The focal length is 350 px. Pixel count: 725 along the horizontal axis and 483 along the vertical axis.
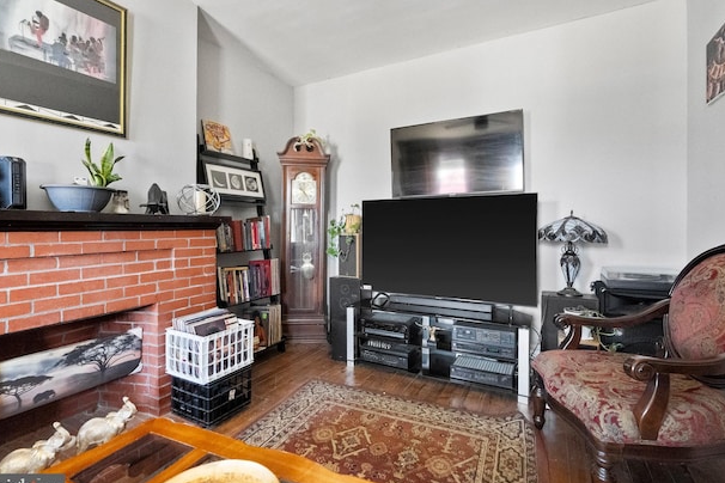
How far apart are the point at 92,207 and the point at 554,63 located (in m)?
3.04

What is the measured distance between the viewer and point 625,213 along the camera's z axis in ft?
7.65

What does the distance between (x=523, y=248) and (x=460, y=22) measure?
5.54 ft

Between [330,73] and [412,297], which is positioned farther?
[330,73]

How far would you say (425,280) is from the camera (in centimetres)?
260

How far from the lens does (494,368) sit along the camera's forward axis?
2268 millimetres

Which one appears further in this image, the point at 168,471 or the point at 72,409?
the point at 72,409

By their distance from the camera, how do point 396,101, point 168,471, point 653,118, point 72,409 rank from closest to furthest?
point 168,471 → point 72,409 → point 653,118 → point 396,101

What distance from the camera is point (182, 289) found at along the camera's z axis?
2.05 meters

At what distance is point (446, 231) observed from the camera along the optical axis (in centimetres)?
253

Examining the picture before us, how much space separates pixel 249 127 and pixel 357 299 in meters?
1.83

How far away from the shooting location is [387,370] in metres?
2.63

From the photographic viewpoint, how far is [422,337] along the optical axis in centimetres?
257

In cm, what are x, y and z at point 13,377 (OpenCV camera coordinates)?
(-152, 60, 151)

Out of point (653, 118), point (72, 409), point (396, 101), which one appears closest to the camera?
point (72, 409)

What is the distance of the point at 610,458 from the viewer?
3.72 feet

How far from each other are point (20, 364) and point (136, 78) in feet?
5.27

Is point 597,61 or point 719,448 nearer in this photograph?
point 719,448

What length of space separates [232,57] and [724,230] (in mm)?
3541

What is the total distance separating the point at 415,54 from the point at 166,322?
2.78 meters

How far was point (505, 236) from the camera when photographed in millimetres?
2351

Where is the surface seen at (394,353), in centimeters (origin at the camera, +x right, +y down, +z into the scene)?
(24, 84, 258)

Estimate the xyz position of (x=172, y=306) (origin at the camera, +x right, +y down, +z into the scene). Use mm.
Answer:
(-1094, 378, 1996)
